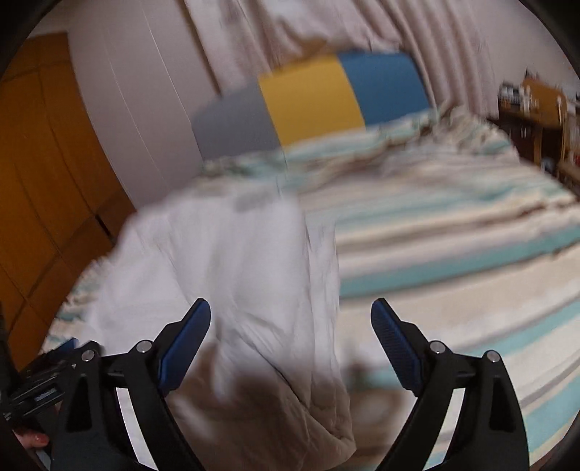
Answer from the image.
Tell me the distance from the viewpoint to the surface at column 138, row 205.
It's roughly 149.9cm from the lens.
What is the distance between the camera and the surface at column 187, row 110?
About 107.7cm from the camera.
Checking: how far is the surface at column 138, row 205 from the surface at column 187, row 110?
Estimated: 89.5cm.
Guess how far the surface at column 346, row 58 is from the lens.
About 74.9cm from the camera.
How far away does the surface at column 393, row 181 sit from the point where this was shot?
37.8cm or so.
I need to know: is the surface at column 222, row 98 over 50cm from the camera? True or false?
true
